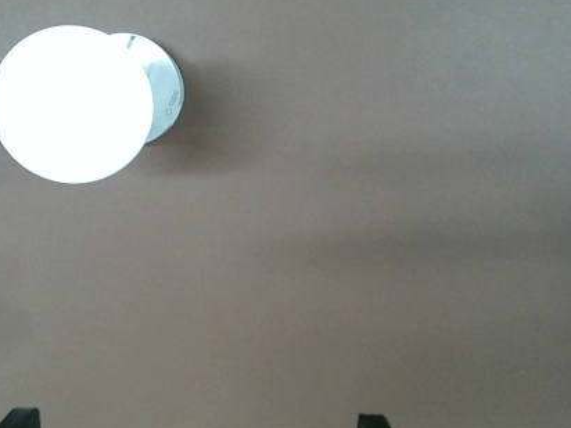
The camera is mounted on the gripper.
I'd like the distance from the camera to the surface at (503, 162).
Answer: Around 65.4 centimeters.
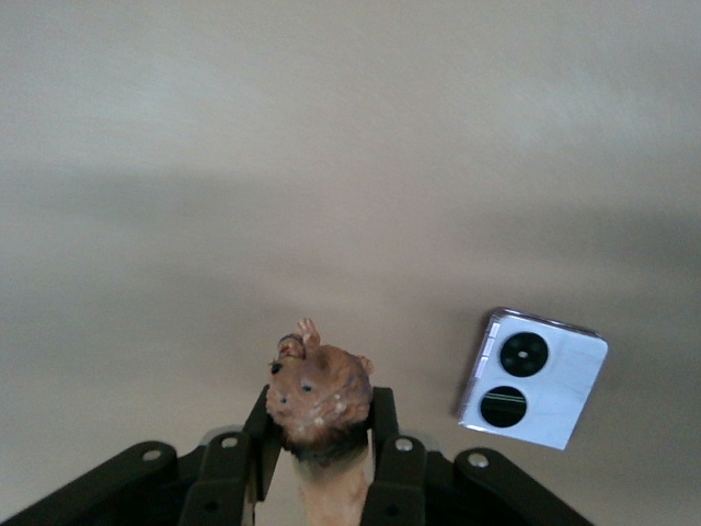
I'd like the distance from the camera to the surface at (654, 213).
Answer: Around 25.8 centimeters.
